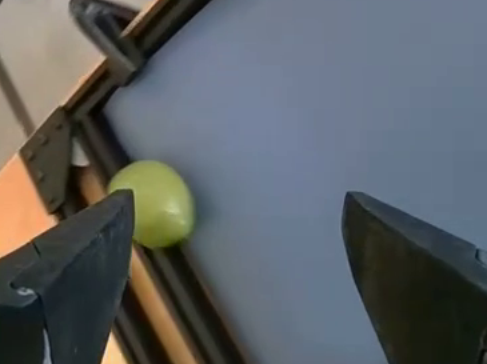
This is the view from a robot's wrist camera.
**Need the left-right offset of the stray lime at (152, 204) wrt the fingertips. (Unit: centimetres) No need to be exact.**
Left: 4 cm.

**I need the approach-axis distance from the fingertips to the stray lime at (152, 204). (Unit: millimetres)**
Approx. 126 mm.

